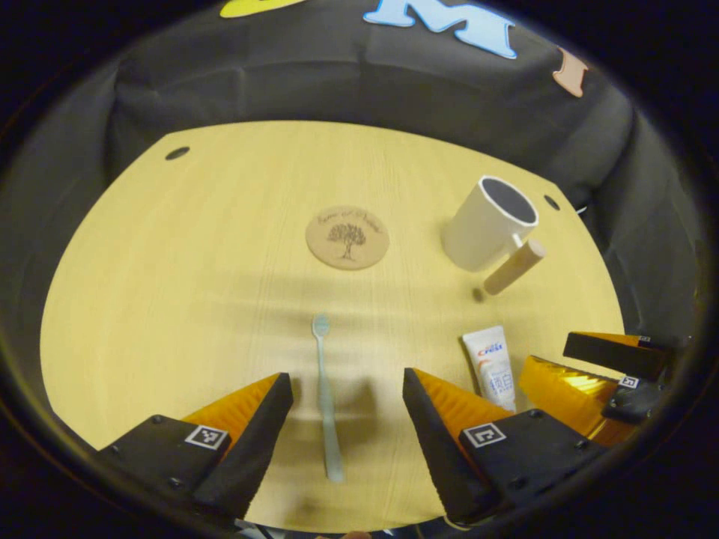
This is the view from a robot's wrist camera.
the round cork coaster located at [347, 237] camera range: 27 cm.
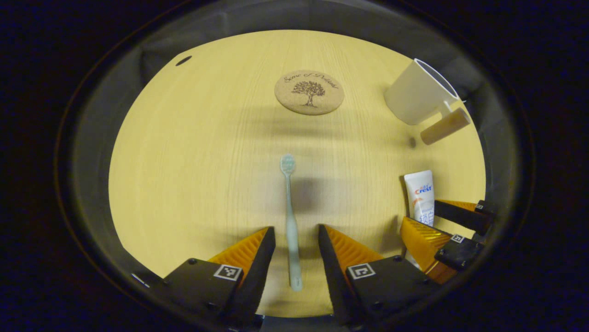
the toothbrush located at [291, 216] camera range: 14 cm.
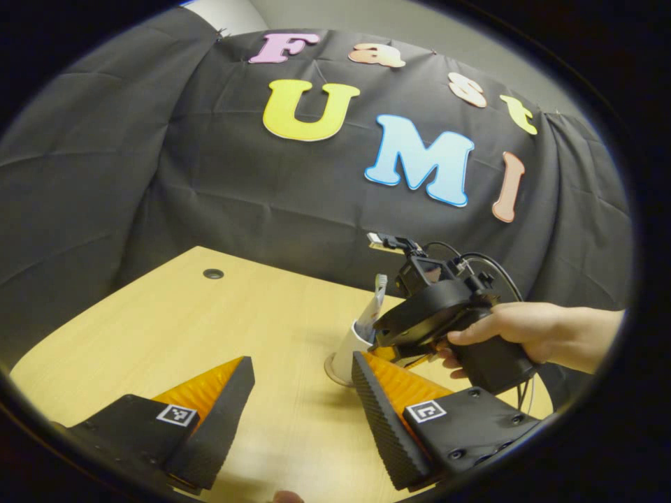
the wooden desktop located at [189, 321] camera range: 38 cm.
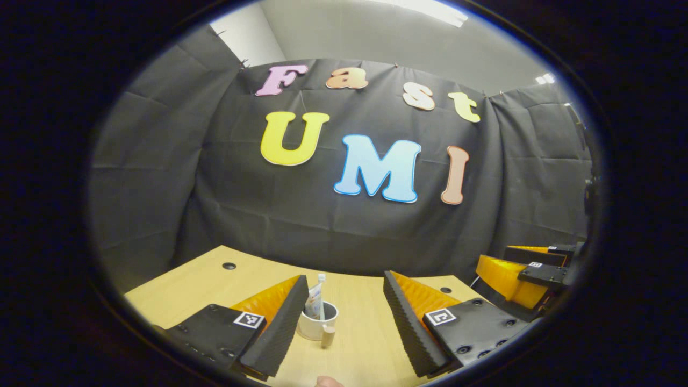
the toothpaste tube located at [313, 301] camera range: 34 cm.
